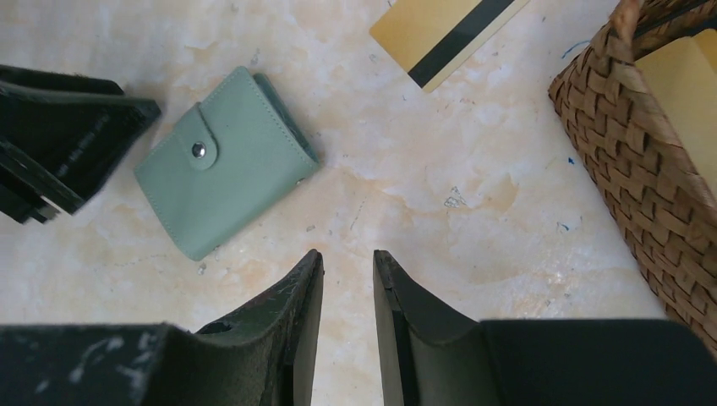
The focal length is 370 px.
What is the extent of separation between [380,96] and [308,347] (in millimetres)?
154

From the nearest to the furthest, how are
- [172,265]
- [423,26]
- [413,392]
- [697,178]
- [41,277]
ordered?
[413,392] → [697,178] → [423,26] → [172,265] → [41,277]

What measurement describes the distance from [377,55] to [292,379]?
0.614 ft

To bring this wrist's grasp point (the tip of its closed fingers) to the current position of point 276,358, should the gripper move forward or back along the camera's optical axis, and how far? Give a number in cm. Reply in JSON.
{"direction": "back", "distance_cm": 8.4}

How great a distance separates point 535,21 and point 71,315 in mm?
380

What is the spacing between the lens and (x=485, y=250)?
7.89 inches

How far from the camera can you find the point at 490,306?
200mm

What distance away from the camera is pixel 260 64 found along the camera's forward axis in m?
0.236

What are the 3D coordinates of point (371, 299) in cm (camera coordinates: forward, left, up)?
(21.8, -0.8, -5.6)

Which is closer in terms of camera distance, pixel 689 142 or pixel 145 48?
pixel 689 142

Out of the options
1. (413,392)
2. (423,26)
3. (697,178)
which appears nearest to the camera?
(413,392)

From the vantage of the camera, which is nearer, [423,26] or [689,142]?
[689,142]

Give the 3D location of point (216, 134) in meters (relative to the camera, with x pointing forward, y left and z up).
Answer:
(0.221, 0.087, 0.043)

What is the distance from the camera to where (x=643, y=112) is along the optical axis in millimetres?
115

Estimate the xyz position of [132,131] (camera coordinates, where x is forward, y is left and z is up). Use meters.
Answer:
(0.232, 0.145, 0.047)

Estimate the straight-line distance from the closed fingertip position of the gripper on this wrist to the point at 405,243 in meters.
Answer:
0.071

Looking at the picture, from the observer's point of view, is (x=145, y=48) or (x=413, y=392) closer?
(x=413, y=392)

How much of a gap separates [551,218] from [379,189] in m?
0.094

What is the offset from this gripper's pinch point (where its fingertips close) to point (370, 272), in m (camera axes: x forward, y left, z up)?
(0.069, -0.011, -0.020)

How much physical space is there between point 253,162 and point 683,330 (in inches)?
8.17

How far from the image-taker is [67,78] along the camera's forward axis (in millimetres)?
229

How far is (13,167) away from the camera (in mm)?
172

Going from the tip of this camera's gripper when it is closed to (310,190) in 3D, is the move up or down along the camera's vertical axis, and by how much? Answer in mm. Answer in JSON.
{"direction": "up", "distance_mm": 30}

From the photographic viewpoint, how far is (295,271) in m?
0.115

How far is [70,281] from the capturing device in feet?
0.929

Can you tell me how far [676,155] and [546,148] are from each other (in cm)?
8.2

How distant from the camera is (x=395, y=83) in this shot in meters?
0.213
